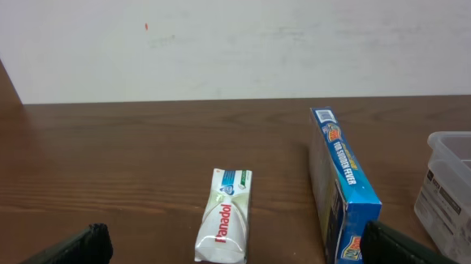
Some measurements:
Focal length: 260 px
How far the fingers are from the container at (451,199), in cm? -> It's 24.7 cm.
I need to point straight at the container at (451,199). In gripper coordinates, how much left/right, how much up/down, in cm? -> The gripper should go 20.2 cm to the right and 7.9 cm down.
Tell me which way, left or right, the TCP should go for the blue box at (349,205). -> For the blue box at (349,205), it's right.
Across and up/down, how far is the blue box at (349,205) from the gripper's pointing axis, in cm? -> In the gripper's frame, pointing the fingers straight at the blue box at (349,205) calls for a shift of 8.9 cm to the right and 5.4 cm down.
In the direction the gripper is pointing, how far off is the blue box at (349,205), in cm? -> Roughly 8.2 cm.
